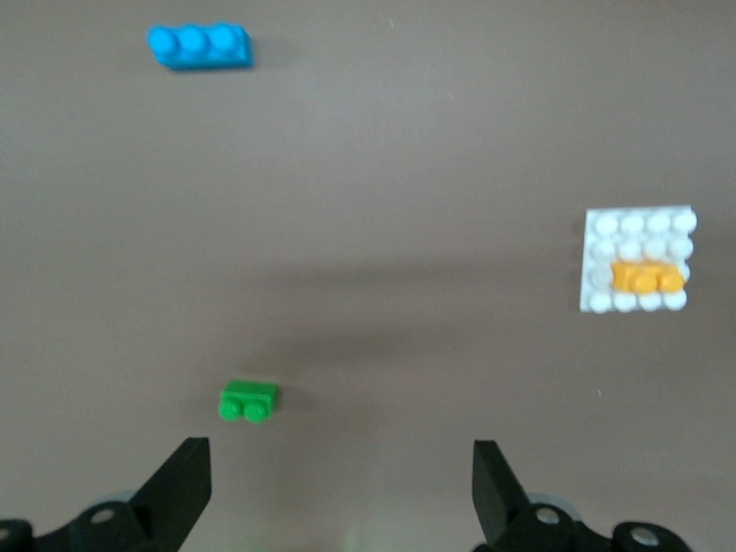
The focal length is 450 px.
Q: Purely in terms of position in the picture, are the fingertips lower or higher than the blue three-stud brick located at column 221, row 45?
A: lower
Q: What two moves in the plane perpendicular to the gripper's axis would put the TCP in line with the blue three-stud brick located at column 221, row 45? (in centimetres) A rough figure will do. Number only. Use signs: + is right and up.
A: -15, 28
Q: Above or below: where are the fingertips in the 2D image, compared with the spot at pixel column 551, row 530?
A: above
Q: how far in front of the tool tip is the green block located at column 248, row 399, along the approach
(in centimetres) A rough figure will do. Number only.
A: 38
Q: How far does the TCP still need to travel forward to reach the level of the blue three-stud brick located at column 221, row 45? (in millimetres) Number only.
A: 320
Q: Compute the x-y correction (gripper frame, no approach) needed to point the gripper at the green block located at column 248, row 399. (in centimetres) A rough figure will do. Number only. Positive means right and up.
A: -14, -12
